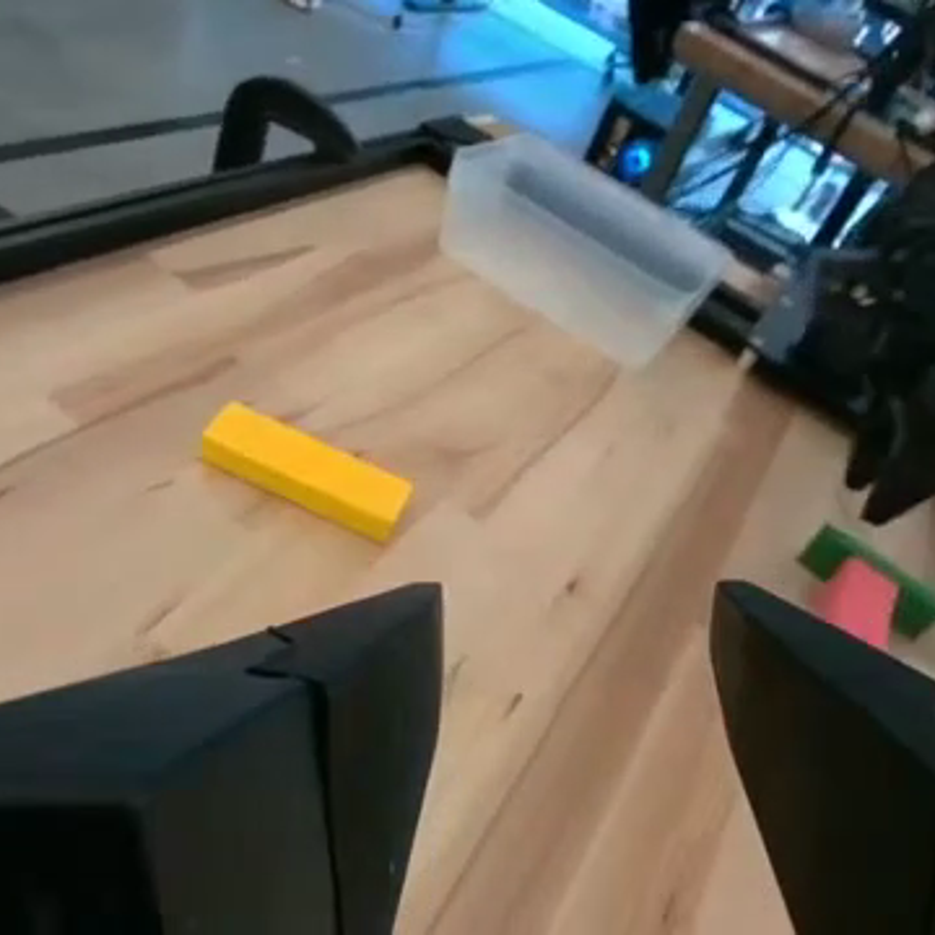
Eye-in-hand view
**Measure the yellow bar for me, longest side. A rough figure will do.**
9 centimeters.

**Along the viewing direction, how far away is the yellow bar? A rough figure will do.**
36 centimeters.

